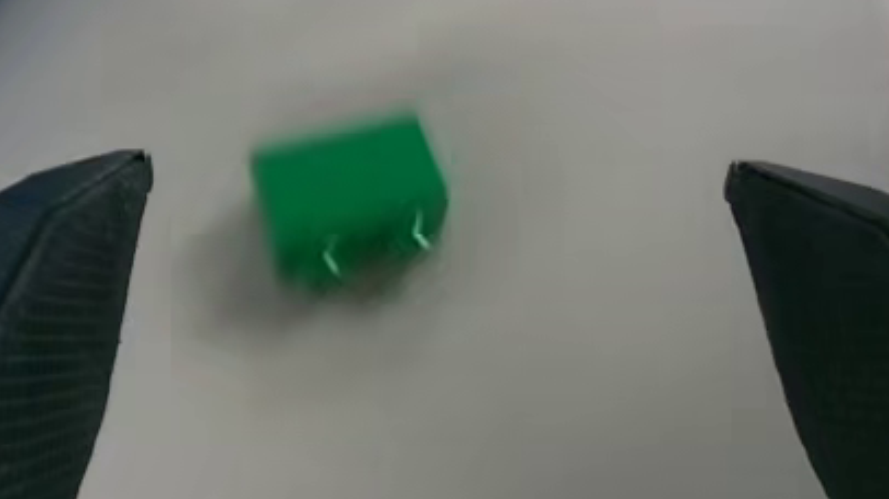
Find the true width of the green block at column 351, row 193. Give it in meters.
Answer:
0.031 metres
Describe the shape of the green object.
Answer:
It is a boxy block with roughly rectangular faces.
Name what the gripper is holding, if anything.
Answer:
Nothing
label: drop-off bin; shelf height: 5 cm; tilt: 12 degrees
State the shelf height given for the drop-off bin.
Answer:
The shelf height is 5 cm.
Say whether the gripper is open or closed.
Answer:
The gripper is open, with its two fingers spread apart.
